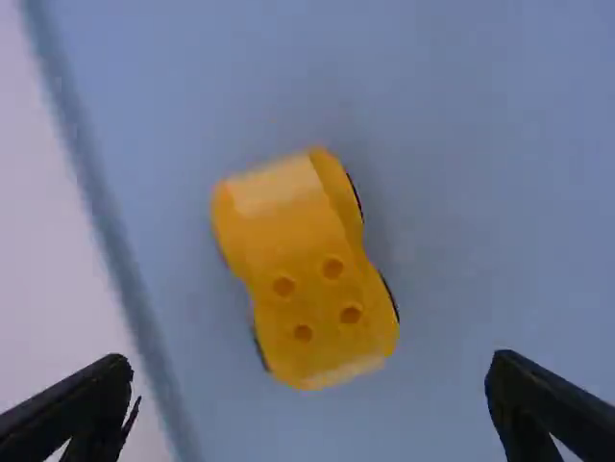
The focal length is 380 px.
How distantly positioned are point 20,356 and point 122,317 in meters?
0.05

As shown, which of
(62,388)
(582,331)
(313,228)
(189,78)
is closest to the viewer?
(62,388)

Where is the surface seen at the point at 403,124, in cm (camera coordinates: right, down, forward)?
(4.2, -4.9, 16.7)

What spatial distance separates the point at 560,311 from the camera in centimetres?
18.2

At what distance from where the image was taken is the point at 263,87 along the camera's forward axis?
0.530 ft

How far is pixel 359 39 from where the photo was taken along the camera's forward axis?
6.33 inches

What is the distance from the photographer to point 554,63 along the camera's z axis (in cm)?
16.6

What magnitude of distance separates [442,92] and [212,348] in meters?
0.16

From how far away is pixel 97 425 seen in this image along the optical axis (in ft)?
0.27

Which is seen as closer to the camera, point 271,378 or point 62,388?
point 62,388

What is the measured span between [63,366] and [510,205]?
0.22m

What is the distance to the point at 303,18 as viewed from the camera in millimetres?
159

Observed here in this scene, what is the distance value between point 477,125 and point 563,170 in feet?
0.15

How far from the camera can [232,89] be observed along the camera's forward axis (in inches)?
6.34

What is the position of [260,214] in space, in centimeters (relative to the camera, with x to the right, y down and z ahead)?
(-1.5, -0.7, 11.8)

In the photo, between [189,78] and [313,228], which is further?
[189,78]

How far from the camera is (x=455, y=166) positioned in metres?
0.17
